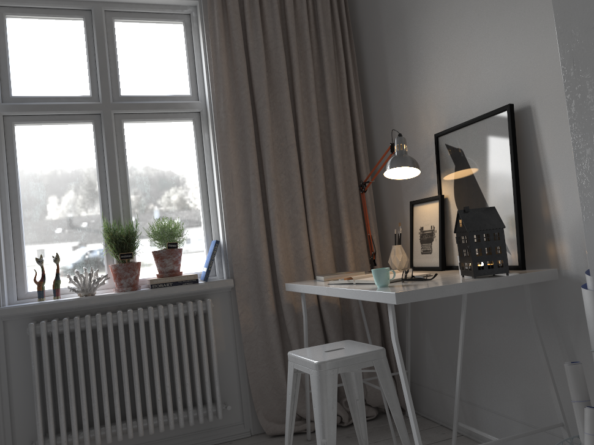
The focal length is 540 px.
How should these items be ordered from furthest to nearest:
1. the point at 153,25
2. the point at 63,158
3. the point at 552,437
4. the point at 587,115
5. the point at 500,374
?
the point at 153,25 → the point at 63,158 → the point at 500,374 → the point at 552,437 → the point at 587,115

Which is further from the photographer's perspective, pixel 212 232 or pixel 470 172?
pixel 212 232

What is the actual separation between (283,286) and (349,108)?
1.11m

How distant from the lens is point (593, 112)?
1563mm

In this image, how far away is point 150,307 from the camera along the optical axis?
2.62 meters

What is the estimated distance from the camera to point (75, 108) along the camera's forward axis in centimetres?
277

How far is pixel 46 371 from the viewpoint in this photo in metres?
2.45

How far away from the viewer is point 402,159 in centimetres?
239

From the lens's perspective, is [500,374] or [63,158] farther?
[63,158]

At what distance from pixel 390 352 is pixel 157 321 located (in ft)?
4.07

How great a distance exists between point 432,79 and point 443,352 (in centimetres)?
131

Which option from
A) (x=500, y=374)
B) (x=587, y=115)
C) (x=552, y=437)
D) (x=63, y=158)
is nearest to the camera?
(x=587, y=115)

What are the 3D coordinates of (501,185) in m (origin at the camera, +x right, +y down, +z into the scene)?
(0.78, -0.14, 2.07)

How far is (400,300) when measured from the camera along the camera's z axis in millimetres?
1669

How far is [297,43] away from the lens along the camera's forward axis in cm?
305

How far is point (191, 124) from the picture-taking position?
3011 mm

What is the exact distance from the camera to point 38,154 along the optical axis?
2742 millimetres

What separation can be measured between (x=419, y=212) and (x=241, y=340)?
1138mm

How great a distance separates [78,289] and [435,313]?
5.71 feet

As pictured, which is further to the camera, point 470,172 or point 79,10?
point 79,10

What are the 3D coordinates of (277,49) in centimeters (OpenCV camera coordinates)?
(-10, -94, 295)

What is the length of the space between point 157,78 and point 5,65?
738 millimetres

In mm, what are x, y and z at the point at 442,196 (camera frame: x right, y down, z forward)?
(641, -116, 2392)
